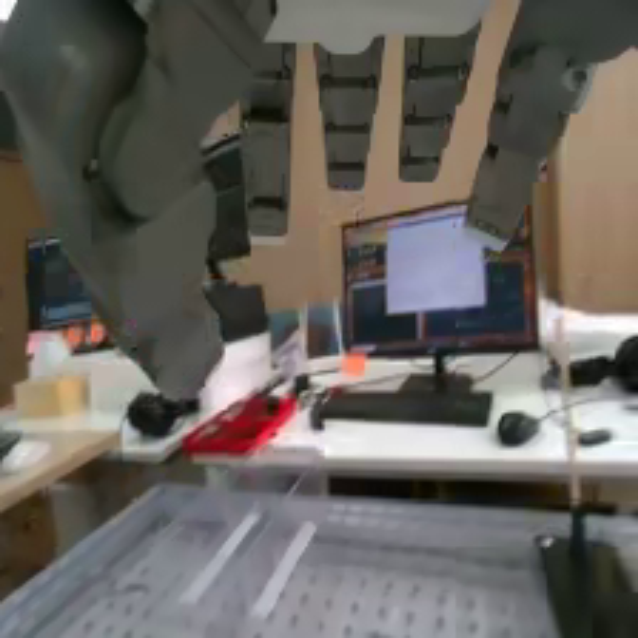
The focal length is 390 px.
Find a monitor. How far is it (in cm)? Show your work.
Pixel: (414, 283)
Endpoints: (346, 283), (534, 275)
Size in pixels = sqrt((534 - 346)^2 + (283 - 275)^2) = 188 px
Physical size ≈ 51.1 cm
Distance = focal length * physical size / size in pixels = 390 * 51.1 / 188 = 106.0 cm
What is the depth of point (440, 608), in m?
0.339
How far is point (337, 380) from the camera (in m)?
1.349
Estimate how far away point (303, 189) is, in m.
2.987
